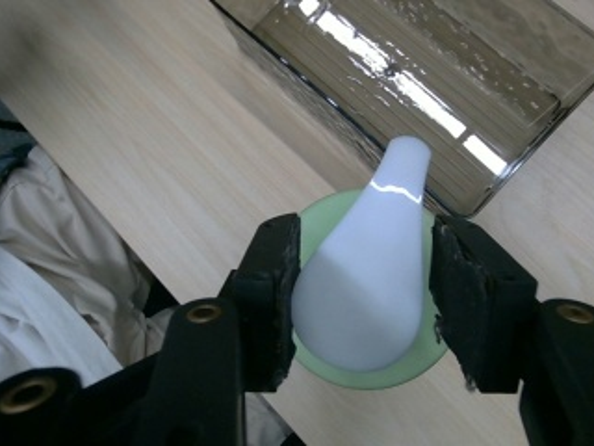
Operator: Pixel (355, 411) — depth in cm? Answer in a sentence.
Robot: Pixel (355, 411) sits about 32.1 cm away.
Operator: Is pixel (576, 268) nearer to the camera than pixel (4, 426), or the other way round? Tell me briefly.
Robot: Closer: pixel (4, 426)
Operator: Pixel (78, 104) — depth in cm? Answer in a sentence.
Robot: It's roughly 40.6 cm from the lens.
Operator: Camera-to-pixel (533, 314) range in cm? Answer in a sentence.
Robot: It's roughly 6.8 cm from the lens.
